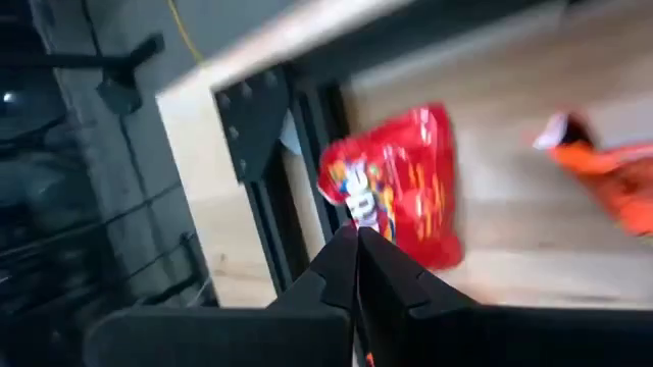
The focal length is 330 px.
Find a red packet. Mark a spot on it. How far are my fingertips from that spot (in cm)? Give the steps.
Where the fingertips would meet: pixel (359, 244), depth ≈ 11.0 cm
Red packet: pixel (386, 167), depth ≈ 14.1 cm
Forward = object depth − fingertip depth = 14.1 − 11.0 = 3.1 cm
Right of the fingertips ≈ 1.4 cm
Down from the fingertips ≈ -2.7 cm
Distance = √(forward² + right² + down²) = √(3.1² + 1.4² + (-2.7)²) = 4.3 cm
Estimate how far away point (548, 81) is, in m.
0.117
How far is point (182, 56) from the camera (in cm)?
158.1
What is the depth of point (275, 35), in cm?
17.6
